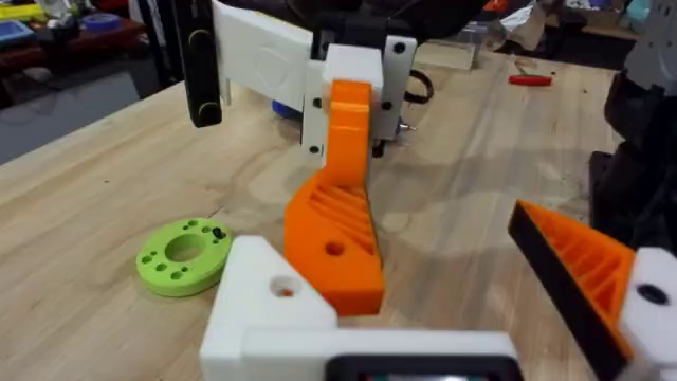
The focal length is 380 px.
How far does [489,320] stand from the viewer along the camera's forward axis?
1.090ft

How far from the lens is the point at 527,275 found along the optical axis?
371 millimetres

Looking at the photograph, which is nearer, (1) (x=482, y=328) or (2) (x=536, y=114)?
(1) (x=482, y=328)

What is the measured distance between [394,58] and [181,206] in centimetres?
31.9

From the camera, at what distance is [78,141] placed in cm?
56.7

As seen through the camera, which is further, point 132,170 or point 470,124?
point 470,124

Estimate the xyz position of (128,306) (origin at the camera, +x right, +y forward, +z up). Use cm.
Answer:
(-18.3, 34.1, -9.9)

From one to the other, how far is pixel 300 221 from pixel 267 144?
420 millimetres

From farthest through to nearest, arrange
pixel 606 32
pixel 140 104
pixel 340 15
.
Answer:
pixel 606 32
pixel 140 104
pixel 340 15

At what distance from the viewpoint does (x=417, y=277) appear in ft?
1.209

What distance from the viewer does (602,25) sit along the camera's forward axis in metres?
1.365

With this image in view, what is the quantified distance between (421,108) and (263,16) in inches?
16.92

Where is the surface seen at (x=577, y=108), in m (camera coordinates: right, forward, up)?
(0.413, 0.658, 0.147)

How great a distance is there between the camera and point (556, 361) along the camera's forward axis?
0.995 feet

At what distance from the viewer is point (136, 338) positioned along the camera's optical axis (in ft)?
1.039

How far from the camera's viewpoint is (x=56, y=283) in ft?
1.187

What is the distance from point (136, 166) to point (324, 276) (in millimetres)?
467

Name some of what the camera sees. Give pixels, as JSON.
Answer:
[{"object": "holder", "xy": [264, 307]}]
